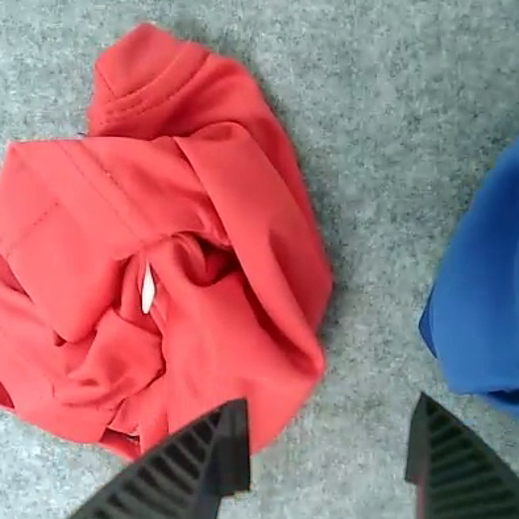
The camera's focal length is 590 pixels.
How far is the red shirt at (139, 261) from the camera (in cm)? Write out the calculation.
Real span ≈ 13.1 cm
Opposite edges: (42, 141), (278, 433)
Span in pixels = √((278 - 42)² + (433 - 141)²) = 375 px
Distance from the camera = focal length · real span / span in pixels = 590 · 13.1 / 375 = 20.6 cm
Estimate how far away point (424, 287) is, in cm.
24.7
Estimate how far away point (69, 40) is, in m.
0.25
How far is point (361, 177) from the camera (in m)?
0.24
